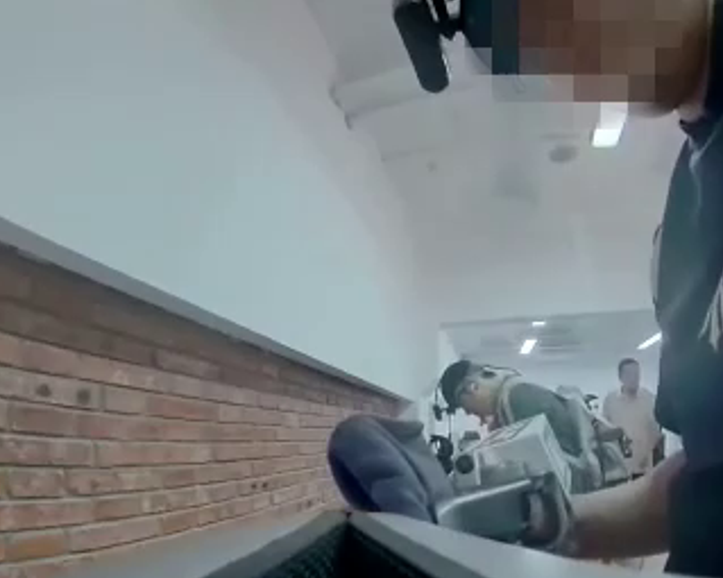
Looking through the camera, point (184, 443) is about 77.0 centimeters away.
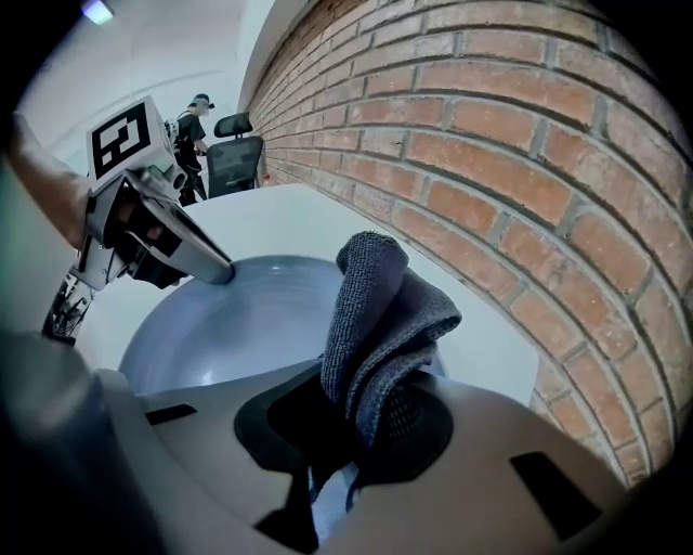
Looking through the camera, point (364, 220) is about 35.0 centimeters away.
